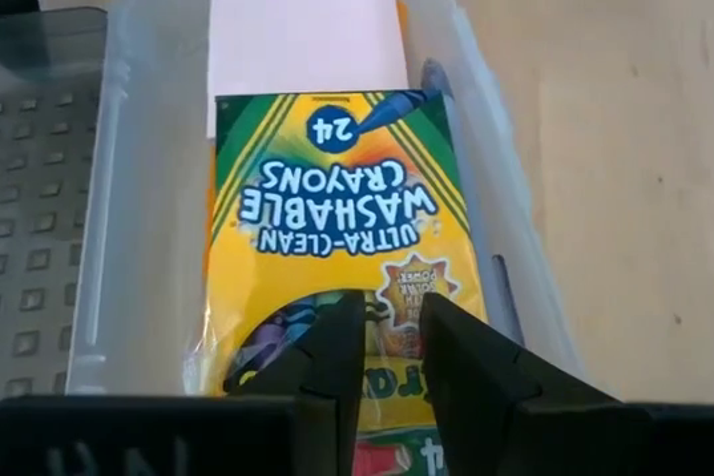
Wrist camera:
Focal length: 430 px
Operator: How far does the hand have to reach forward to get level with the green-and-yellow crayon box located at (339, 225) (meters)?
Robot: 0.007
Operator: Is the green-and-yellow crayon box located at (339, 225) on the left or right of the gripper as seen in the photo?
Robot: left
